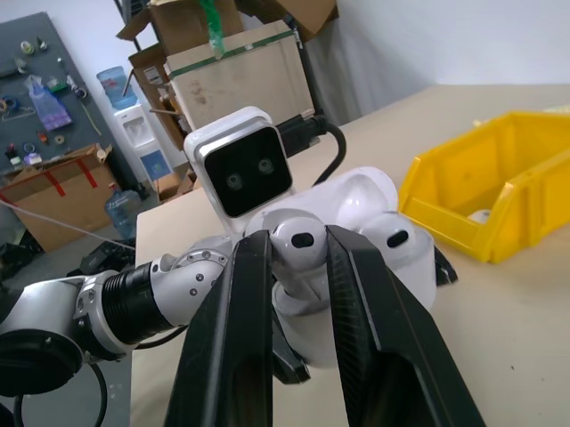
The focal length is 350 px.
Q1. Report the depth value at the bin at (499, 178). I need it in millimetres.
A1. 429

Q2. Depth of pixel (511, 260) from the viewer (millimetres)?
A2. 307

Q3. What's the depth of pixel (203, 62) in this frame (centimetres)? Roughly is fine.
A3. 112

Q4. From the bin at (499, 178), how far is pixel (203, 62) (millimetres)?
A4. 964

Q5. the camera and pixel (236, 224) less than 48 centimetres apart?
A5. Yes

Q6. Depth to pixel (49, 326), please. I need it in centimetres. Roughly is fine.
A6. 24

